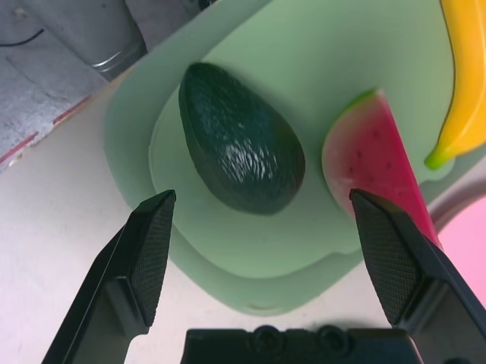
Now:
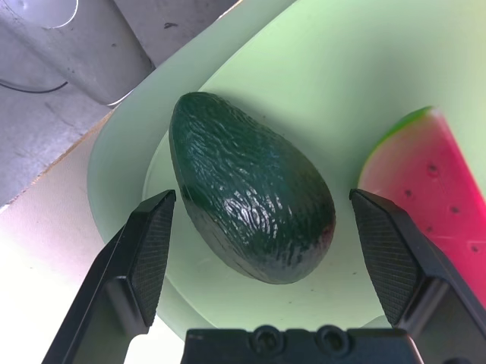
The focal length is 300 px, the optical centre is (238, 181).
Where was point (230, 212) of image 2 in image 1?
[230, 157]
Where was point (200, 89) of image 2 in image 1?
[202, 59]
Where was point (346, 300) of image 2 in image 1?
[307, 240]
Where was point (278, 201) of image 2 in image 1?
[267, 150]
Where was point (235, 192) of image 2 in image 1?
[235, 141]
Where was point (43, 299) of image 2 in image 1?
[61, 233]
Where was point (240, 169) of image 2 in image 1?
[239, 124]
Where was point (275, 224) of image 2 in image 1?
[263, 166]
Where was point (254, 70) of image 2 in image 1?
[245, 48]
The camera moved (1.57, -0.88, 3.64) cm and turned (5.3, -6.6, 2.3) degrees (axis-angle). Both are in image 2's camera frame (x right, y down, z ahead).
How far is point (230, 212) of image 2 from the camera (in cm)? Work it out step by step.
In image 1: (230, 157)
Lens distortion: small
With the camera's turn undone = (230, 157) rotated by (-5.3, 6.6, -2.3) degrees = (264, 184)
Shift in x = 264 - 230 = 34 px
Pixels from centre = 264 - 238 = 26 px
Depth = (focal length × move right - pixels from centre × move ahead) / shift = (300 × 1.57 - 26 × 3.64) / 34 = (471 - 94.64) / 34 = 376.36 / 34 = 11.1 cm
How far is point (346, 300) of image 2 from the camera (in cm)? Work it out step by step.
In image 1: (307, 240)
Lens distortion: small
With the camera's turn undone = (307, 240) rotated by (-5.3, 6.6, -2.3) degrees = (350, 268)
Shift in y = 268 - 300 = -32 px
Pixels from centre = 268 - 181 = 87 px
Depth = (focal length × move down - pixels from centre × move ahead) / shift = (300 × (-0.88) - 87 × 3.64) / (-32) = (-264 - 316.68) / (-32) = -580.68 / (-32) = 18.1 cm
